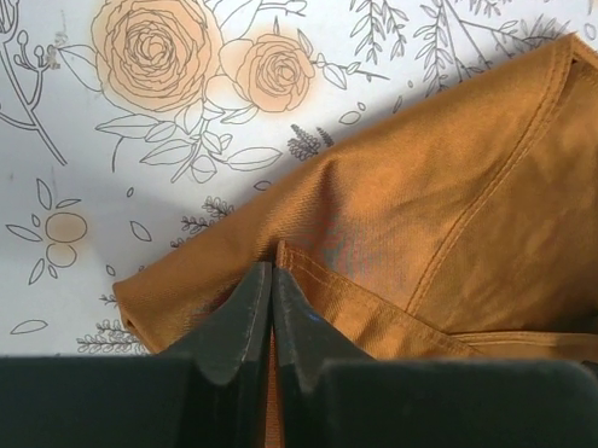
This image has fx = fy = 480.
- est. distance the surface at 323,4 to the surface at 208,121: 5.6 cm
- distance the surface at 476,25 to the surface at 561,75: 4.2 cm
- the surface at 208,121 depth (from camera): 16.0 cm
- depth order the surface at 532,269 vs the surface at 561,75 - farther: The surface at 532,269
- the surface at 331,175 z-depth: 17.7 cm
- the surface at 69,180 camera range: 14.9 cm
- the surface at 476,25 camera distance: 18.9 cm
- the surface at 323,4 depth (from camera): 16.2 cm
